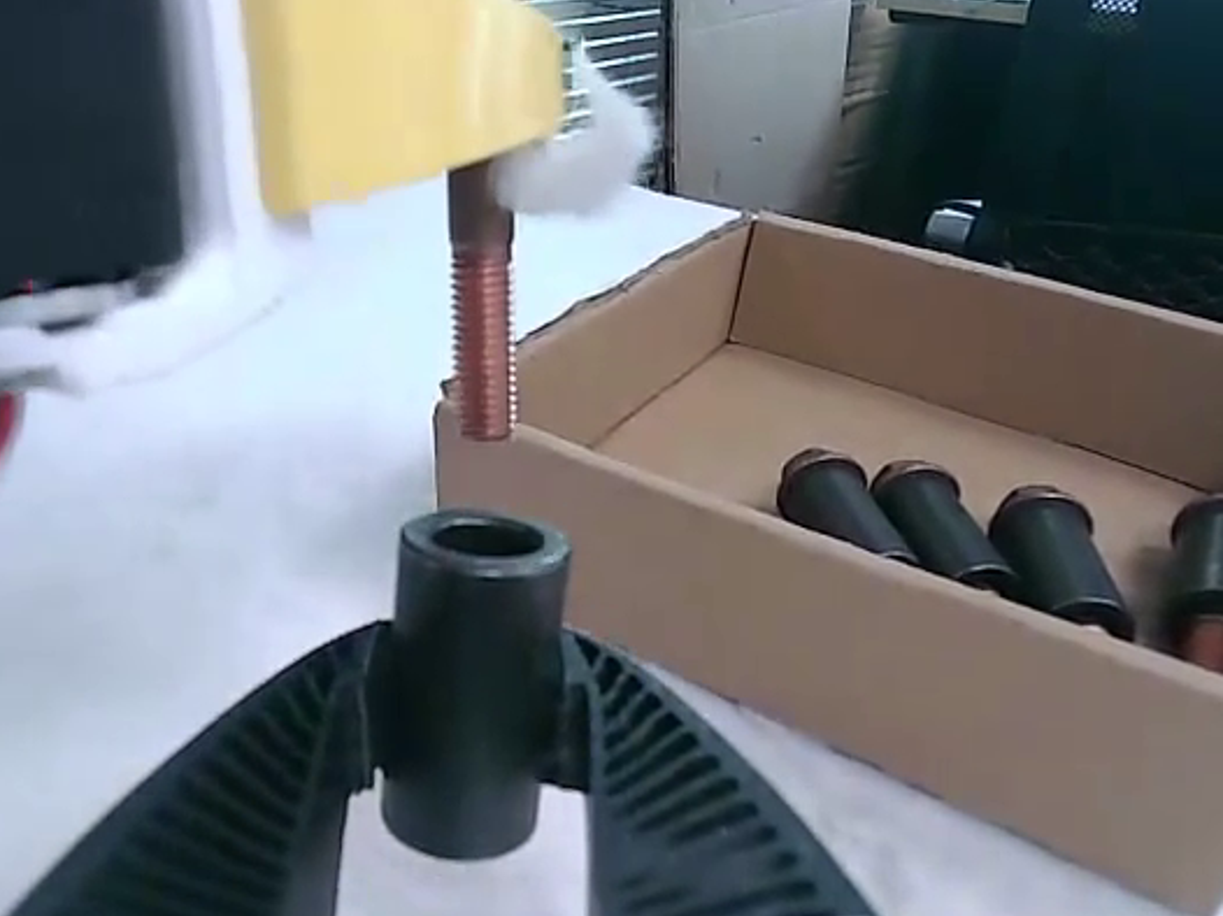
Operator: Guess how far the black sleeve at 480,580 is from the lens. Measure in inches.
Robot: Estimated at 4.4in.
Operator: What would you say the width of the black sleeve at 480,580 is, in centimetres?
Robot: About 2.1cm, judging by the image.
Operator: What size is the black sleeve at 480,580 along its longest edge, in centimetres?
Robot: I make the black sleeve at 480,580 about 4.1cm.
